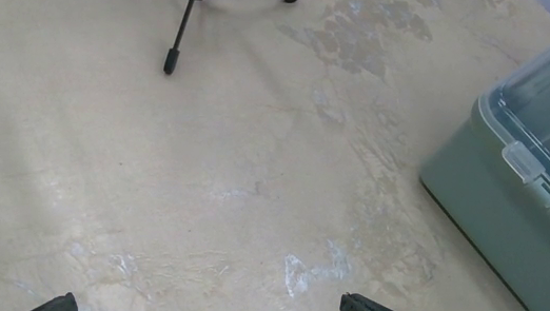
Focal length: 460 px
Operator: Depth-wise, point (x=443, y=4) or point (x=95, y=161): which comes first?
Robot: Point (x=95, y=161)
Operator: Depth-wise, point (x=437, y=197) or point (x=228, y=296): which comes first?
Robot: Point (x=228, y=296)
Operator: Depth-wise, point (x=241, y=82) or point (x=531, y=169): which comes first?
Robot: Point (x=531, y=169)
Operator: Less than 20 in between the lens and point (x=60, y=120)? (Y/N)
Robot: Y
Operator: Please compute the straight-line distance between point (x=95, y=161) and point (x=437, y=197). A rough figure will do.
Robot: 12 in
